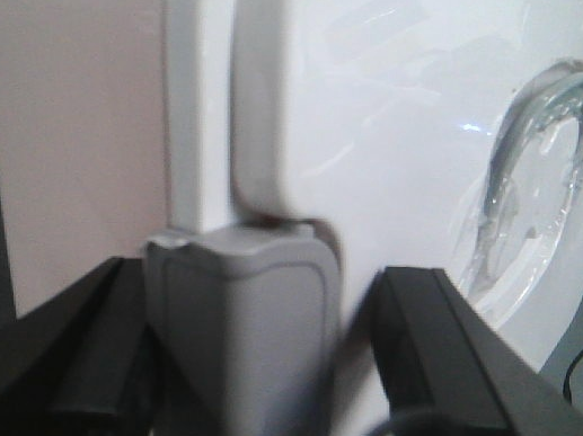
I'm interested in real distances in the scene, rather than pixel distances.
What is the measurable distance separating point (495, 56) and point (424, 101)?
3.8cm

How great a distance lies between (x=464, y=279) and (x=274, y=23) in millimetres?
141

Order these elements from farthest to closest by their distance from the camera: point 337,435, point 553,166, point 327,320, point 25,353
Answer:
point 553,166, point 337,435, point 327,320, point 25,353

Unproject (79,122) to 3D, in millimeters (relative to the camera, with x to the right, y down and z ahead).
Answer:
(-40, -18, 103)

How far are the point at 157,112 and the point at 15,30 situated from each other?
44 millimetres

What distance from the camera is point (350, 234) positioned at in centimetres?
10.8

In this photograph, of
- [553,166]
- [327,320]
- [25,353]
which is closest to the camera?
[25,353]

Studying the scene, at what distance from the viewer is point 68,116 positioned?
0.105 metres

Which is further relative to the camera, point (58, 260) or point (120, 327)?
point (58, 260)

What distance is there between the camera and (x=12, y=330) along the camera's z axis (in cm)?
8.2

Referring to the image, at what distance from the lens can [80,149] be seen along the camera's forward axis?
0.106 meters

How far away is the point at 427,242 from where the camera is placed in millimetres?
146

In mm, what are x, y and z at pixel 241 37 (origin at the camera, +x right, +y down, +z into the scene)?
(-7, -27, 82)

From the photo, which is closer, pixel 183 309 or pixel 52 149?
pixel 183 309

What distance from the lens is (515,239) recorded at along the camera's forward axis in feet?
0.766

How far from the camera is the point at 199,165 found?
0.087 metres

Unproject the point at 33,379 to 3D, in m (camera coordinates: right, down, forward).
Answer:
(-0.032, 0.020, 0.071)

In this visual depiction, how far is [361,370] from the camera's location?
4.73 inches

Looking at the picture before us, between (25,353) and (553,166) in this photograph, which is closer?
(25,353)

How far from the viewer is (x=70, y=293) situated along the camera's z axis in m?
0.092

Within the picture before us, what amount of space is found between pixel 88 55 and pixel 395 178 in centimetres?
6.6

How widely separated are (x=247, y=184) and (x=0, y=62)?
66mm
